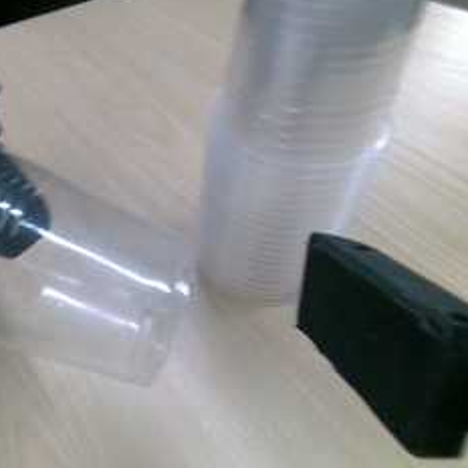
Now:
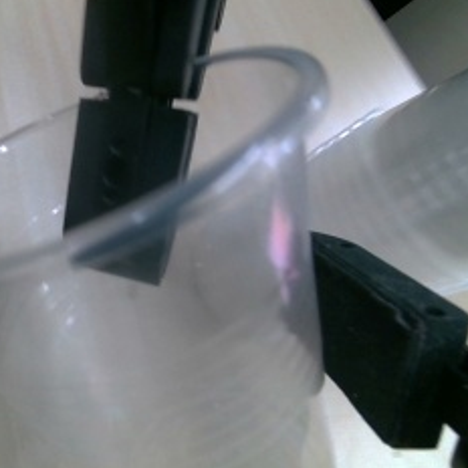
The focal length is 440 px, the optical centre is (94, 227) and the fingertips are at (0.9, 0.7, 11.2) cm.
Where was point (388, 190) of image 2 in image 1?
[245, 143]
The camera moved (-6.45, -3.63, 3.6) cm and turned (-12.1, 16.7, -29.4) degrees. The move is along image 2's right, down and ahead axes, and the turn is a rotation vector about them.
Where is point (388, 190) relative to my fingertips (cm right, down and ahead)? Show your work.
In image 1: (245, 143)
Lens distortion: small
Without the rotation = (245, 143) rotated by (12.1, -16.7, 29.4) degrees = (164, 108)
Disparity in x = 164 − 388 = -224 px
Pixels from centre = 164 − 94 = 70 px
Depth = (focal length × move right − pixels from centre × move ahead) ÷ disparity = (440 × (-6.45) − 70 × 3.6) ÷ (-224) = (-2838 − 252) ÷ (-224) = -3090 ÷ (-224) = 13.8 cm
Right of the camera = (x − centre x) × depth ÷ focal length = (388 − 94) × 13.8 ÷ 440 = 9.2 cm
Down from the camera = (y − centre y) × depth ÷ focal length = (190 − 227) × 13.8 ÷ 440 = -1.2 cm
Offset = (right, down, depth) − fingertips = (9.2, -1.2, 13.8) − (0.9, 0.7, 11.2) = (8.3, -1.9, 2.6) cm
Between the fingers? no
